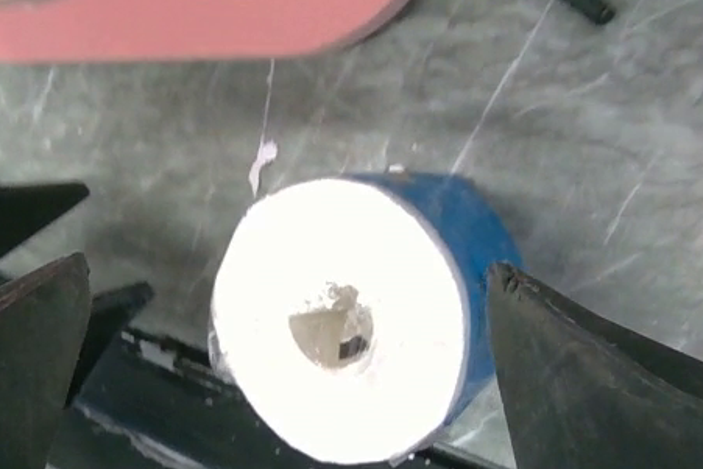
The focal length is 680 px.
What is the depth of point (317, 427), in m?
0.260
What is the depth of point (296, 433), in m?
0.265
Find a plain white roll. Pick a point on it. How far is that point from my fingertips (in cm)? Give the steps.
Where the fingertips would meet: at (282, 273), depth ≈ 14.9 cm
Plain white roll: at (335, 245), depth ≈ 25.4 cm
Ahead = object depth − fingertip depth = 25.4 − 14.9 = 10.5 cm
Right of the fingertips ≈ 1.6 cm
Down from the fingertips ≈ 0.3 cm
Total distance = √(ahead² + right² + down²) = √(10.5² + 1.6² + 0.3²) = 10.6 cm
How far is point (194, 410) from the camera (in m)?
0.426
